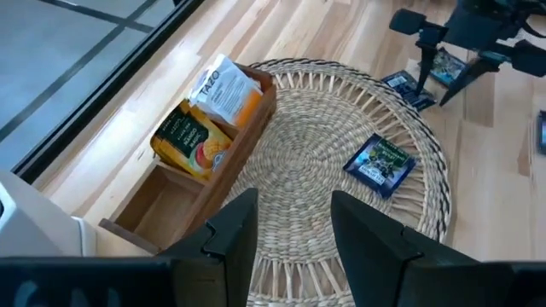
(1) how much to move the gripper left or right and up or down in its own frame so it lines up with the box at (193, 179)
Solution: 3.8 in left, 2.6 in down
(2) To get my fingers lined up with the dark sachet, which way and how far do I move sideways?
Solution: 4.7 in right
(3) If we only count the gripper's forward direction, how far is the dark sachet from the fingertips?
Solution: 8.6 in
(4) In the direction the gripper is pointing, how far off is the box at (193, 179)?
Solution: 6.7 in
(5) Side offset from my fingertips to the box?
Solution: 3.8 in left
